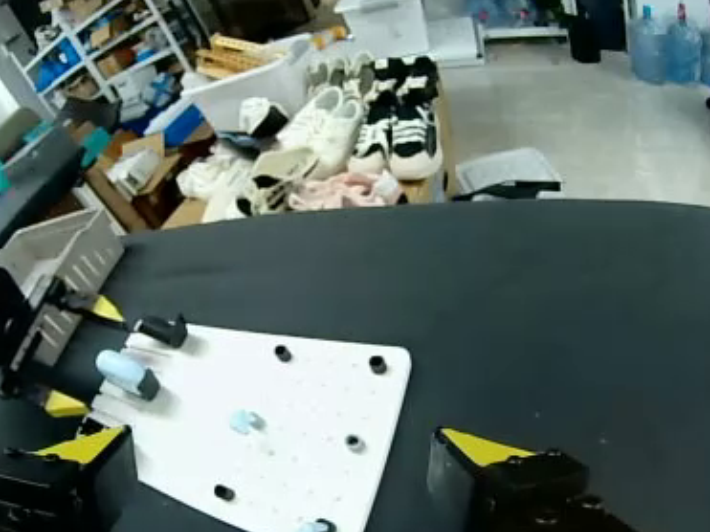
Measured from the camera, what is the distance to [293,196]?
2.497 feet

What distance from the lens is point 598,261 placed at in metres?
0.307

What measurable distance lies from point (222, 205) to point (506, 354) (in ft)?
2.797

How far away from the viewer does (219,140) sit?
110.9 centimetres

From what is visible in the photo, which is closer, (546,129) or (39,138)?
(39,138)

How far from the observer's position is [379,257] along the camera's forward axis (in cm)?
38.1

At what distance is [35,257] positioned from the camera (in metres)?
0.629

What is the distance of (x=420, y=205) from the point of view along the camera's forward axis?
1.362ft

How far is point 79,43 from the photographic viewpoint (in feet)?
9.652

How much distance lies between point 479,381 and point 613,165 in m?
1.717

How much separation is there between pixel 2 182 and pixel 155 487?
7.045ft

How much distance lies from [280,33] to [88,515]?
4.627m

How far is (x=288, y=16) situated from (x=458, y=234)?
450.9cm

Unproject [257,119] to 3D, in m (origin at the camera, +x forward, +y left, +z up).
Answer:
(0.997, 0.246, 0.391)

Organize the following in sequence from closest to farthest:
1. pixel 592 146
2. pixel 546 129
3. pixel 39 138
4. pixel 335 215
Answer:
pixel 335 215
pixel 39 138
pixel 592 146
pixel 546 129

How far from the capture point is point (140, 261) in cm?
50.3

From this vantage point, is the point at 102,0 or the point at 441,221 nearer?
the point at 441,221

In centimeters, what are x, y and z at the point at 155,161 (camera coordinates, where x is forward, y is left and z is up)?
(182.5, 99.1, 54.8)

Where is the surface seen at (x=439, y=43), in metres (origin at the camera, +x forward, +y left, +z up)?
(1.323, -0.343, 0.823)

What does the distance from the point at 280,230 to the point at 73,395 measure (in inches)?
12.29

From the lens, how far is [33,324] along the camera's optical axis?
29.4cm

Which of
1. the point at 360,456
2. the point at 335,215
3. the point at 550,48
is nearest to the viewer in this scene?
the point at 360,456
